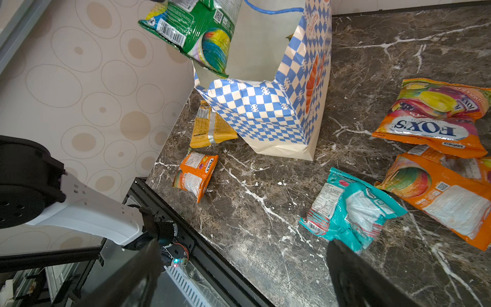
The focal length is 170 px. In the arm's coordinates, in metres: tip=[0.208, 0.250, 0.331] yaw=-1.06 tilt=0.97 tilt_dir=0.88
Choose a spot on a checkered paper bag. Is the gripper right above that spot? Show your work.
Checkered paper bag: pixel (273, 111)
Where the gripper would land: (316, 238)
Offset right in the image ~ -0.009 m
Offset up in the image ~ 0.158 m
Image right, in the arm's axes = (cos(yaw), sin(yaw)) = (cos(-1.06), sin(-1.06)) = (0.489, -0.872)
Image up, in the arm's axes = (-sin(yaw), cos(yaw)) = (0.872, 0.489)
Move = offset right * image right + offset up * image up = -0.009 * (0.489, -0.872) + 0.158 * (0.872, 0.489) = (0.133, 0.085) m
Target = tip + move = (0.208, 0.250) + (0.133, 0.085) = (0.341, 0.335) m
Length of the move = sqrt(0.133**2 + 0.085**2) = 0.158 m
Lined up (within 0.02 m)? 0.158 >= 0.02, so no
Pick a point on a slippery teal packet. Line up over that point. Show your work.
Slippery teal packet: pixel (350, 211)
Where the gripper would land: (316, 238)
Offset right in the image ~ 0.068 m
Offset up in the image ~ 0.043 m
Image right, in the arm's axes = (cos(yaw), sin(yaw)) = (cos(-1.06), sin(-1.06)) = (0.489, -0.872)
Image up, in the arm's axes = (-sin(yaw), cos(yaw)) = (0.872, 0.489)
Move = offset right * image right + offset up * image up = 0.068 * (0.489, -0.872) + 0.043 * (0.872, 0.489) = (0.071, -0.038) m
Target = tip + move = (0.208, 0.250) + (0.071, -0.038) = (0.279, 0.212) m
Length of the move = sqrt(0.071**2 + (-0.038)**2) = 0.081 m
Lined up before moving (within 0.02 m)? 0.081 >= 0.02, so no
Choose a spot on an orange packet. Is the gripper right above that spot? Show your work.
Orange packet: pixel (193, 175)
Where the gripper would land: (316, 238)
Offset right in the image ~ -0.315 m
Offset up in the image ~ 0.151 m
Image right, in the arm's axes = (cos(yaw), sin(yaw)) = (cos(-1.06), sin(-1.06)) = (0.489, -0.872)
Image up, in the arm's axes = (-sin(yaw), cos(yaw)) = (0.872, 0.489)
Move = offset right * image right + offset up * image up = -0.315 * (0.489, -0.872) + 0.151 * (0.872, 0.489) = (-0.022, 0.349) m
Target = tip + move = (0.208, 0.250) + (-0.022, 0.349) = (0.186, 0.599) m
Length of the move = sqrt((-0.022)**2 + 0.349**2) = 0.350 m
Lined up (within 0.02 m)? 0.350 >= 0.02, so no
